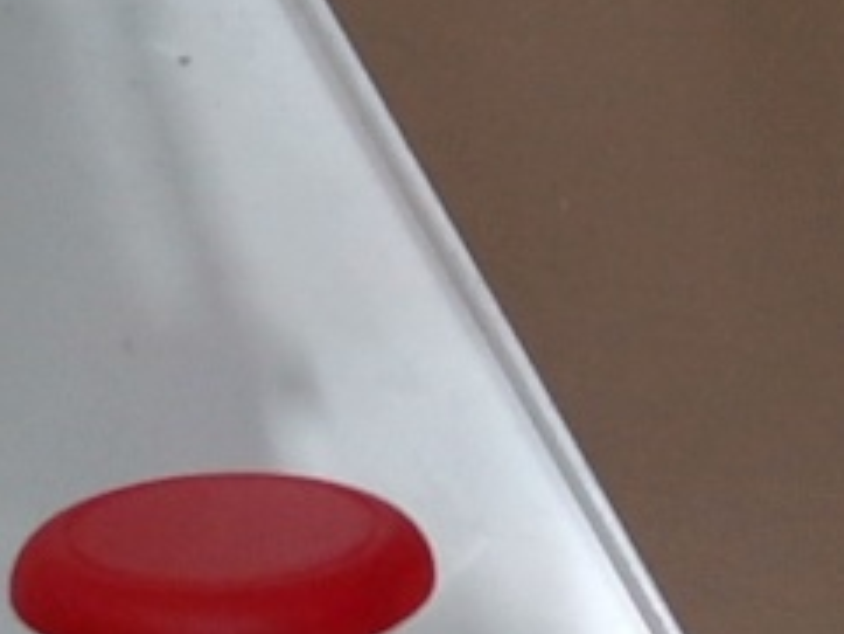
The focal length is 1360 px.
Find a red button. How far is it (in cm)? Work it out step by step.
Position in the image: (236, 572)
Edge pixels: (15, 577), (432, 577)
Size in pixels = 432 - 15 = 417 px
Physical size ~ 4.0 cm
Distance = focal length * physical size / size in pixels = 1360 * 4.0 / 417 = 13.0 cm
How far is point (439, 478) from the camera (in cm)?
31.4
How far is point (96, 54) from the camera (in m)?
0.296
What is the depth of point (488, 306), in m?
0.314
